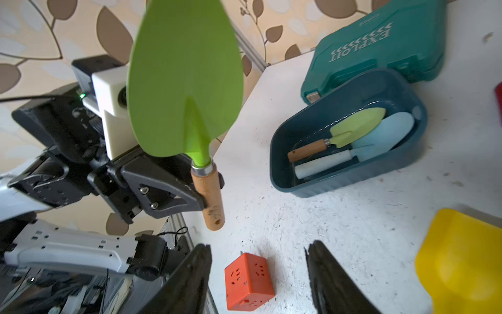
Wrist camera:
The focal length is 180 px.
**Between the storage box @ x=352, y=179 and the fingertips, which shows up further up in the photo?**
The storage box @ x=352, y=179.

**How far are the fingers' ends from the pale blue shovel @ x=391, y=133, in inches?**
10.9 in.

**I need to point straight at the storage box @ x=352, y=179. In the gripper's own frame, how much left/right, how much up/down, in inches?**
Right by 5.8 in, then down by 2.6 in.

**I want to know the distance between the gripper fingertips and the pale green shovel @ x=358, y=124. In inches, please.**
12.0 in.

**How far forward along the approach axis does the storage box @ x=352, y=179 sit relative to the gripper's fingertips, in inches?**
6.4 in.

